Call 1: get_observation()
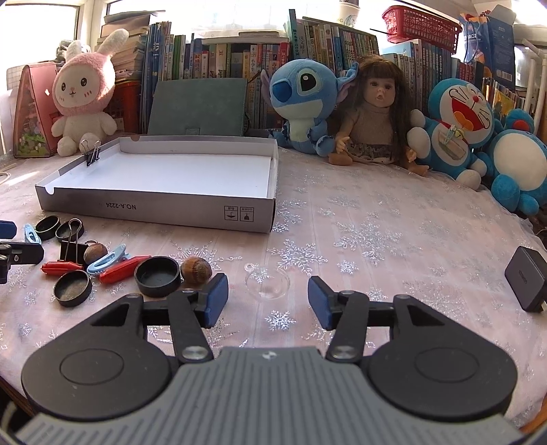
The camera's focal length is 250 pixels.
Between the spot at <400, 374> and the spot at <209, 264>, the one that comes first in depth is the spot at <400, 374>.
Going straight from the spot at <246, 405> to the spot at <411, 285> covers 7.5 inches.
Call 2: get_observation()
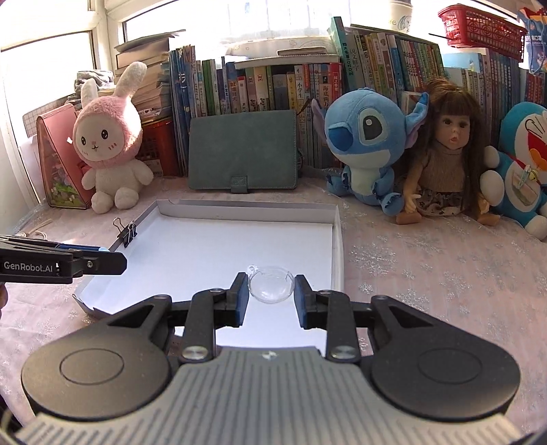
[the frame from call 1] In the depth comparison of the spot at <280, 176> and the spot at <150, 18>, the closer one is the spot at <280, 176>.
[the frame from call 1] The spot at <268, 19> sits 25.4 inches from the camera.
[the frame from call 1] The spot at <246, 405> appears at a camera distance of 1.6 inches.
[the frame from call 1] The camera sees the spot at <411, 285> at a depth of 7.3 inches.
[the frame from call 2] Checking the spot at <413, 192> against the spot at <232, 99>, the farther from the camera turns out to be the spot at <232, 99>.
